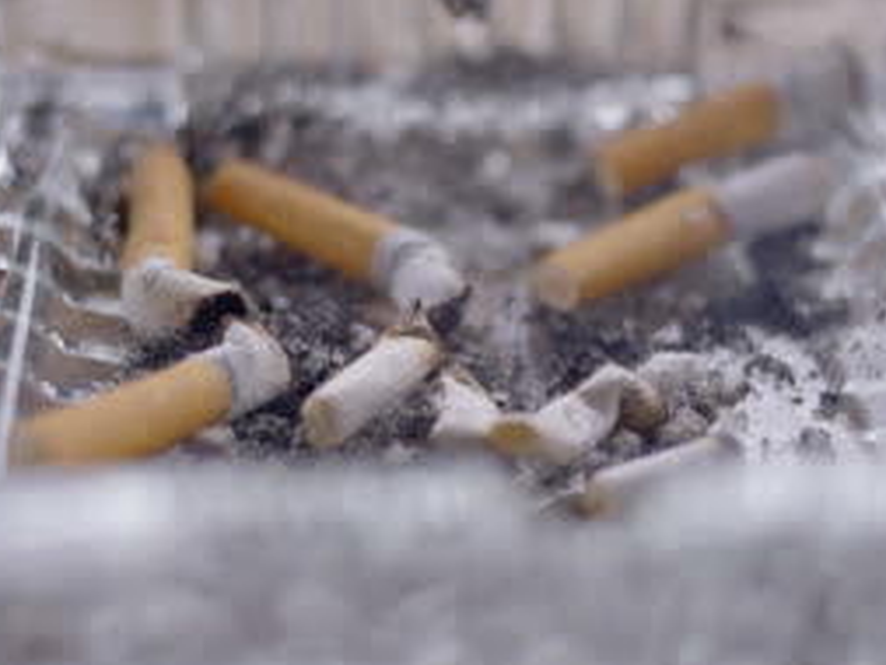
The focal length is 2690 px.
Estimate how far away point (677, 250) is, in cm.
33.0
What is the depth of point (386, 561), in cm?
23.3
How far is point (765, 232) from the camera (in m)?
0.340
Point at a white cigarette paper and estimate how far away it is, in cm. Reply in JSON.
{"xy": [583, 418], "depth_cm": 28.9}
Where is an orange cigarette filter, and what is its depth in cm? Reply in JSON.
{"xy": [127, 418], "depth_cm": 28.4}
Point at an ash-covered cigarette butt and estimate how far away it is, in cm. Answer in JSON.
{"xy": [684, 229], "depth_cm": 33.1}
